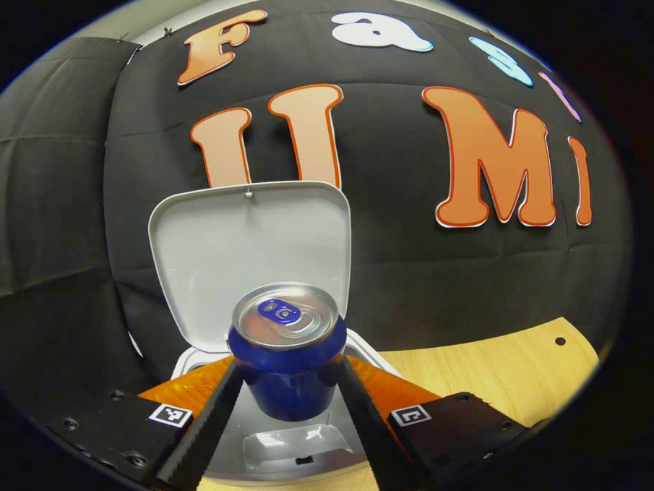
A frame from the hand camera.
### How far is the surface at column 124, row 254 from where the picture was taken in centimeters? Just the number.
46.5

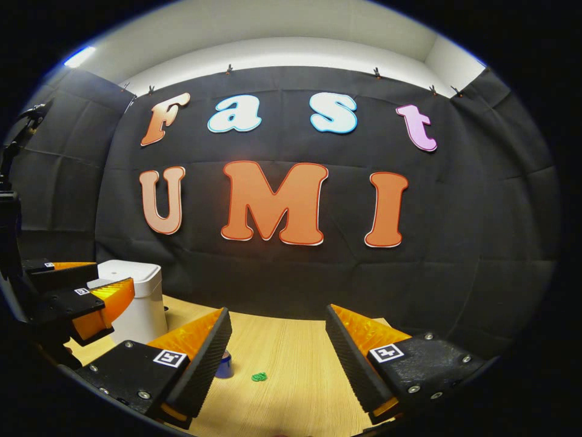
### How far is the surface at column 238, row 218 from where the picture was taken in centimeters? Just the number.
62.5

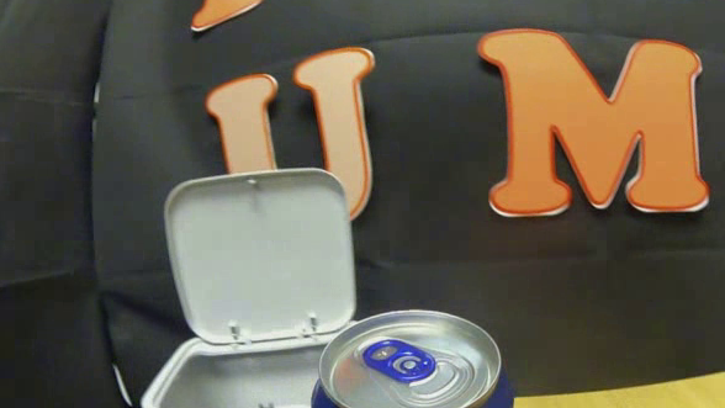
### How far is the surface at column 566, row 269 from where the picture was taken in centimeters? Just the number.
58.1

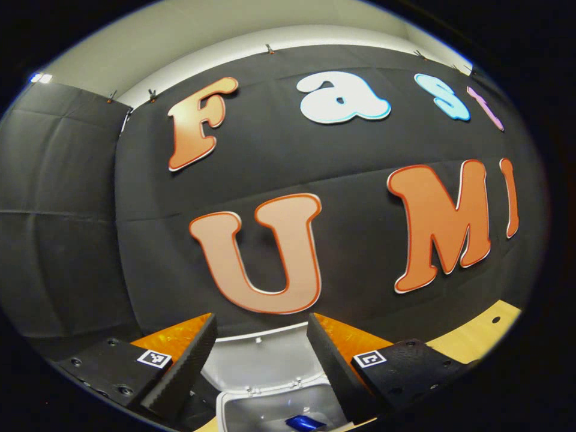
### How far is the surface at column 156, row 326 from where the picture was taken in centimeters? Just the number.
44.4

